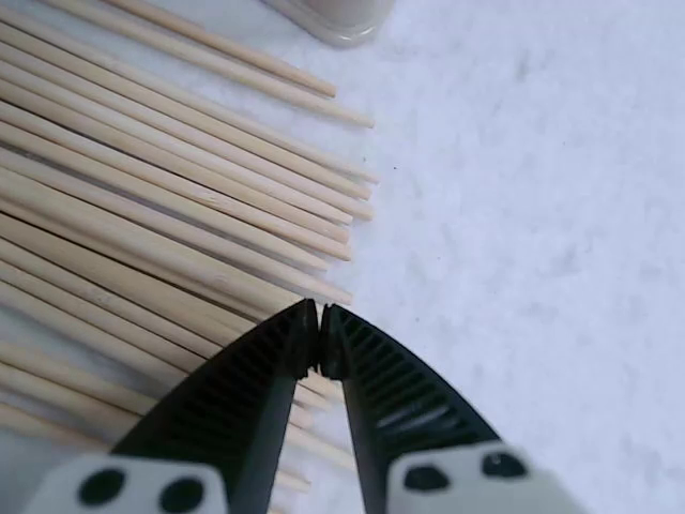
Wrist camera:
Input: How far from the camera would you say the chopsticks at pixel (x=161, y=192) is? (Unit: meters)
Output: roughly 0.182 meters
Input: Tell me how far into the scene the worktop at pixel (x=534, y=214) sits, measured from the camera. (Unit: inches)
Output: roughly 8.8 inches
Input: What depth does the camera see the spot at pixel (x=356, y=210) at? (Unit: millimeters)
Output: roughly 198 millimeters
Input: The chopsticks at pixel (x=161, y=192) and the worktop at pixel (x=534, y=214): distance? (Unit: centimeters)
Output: roughly 16.1 centimeters
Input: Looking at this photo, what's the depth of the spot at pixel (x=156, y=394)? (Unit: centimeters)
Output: roughly 17.1 centimeters
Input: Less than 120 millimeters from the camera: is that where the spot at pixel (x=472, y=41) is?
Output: no
